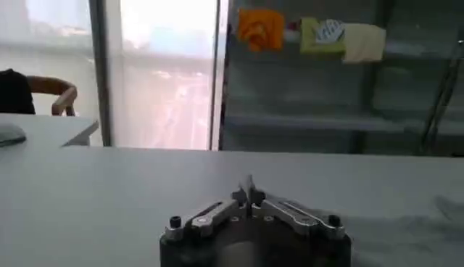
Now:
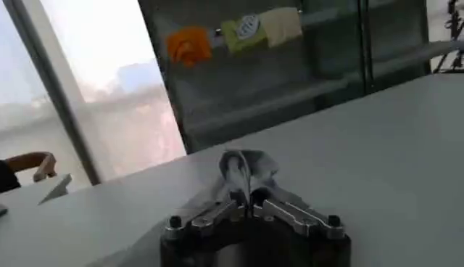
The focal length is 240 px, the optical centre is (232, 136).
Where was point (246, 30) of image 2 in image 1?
[326, 34]
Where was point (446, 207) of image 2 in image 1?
out of view
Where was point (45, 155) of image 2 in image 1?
[68, 86]
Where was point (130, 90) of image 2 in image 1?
[174, 52]
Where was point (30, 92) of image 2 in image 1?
[74, 17]
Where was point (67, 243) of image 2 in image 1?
[95, 221]
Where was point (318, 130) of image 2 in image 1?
[408, 182]
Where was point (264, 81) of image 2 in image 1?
[313, 94]
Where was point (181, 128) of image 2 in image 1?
[223, 113]
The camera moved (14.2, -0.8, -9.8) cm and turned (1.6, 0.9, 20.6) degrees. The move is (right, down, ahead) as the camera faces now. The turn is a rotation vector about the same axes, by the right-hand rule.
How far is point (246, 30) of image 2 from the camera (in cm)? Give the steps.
Match in image 1: (326, 34)
Lens distortion: small
With the camera's turn undone = (326, 34) rotated by (-1.6, -0.9, -20.6) degrees = (281, 17)
Parallax in x = 281 − 246 = 35 px
Pixels from centre = 281 − 232 = 49 px
Depth = (focal length × move right − pixels from centre × move ahead) ÷ parallax = (240 × 14.2 − 49 × (-9.8)) ÷ 35 = (3408 − (-480.2)) ÷ 35 = 3888.2 ÷ 35 = 111.1 cm
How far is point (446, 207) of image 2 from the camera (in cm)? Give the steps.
Match in image 1: out of view, so can't triangulate
Depth ≈ 25.5 cm
